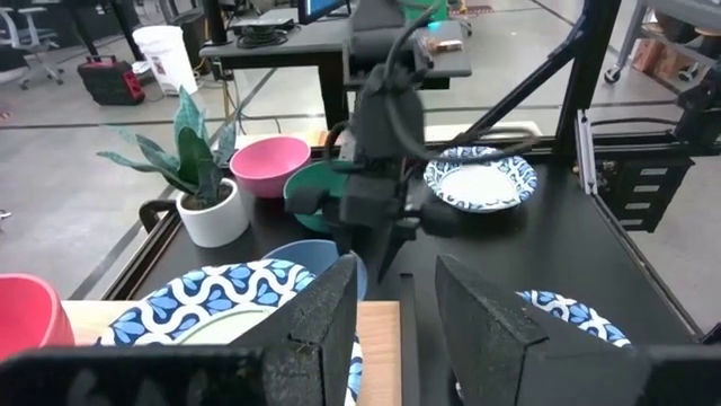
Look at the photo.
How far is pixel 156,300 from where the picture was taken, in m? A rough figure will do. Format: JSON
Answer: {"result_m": 0.27}
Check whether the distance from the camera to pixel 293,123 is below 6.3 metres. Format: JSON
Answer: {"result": true}
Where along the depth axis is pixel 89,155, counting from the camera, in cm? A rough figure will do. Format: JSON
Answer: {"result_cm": 282}
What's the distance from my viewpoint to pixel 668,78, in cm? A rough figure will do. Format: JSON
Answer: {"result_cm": 297}
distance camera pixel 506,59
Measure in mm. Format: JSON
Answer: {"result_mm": 3702}
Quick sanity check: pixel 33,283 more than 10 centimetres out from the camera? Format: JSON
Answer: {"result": true}
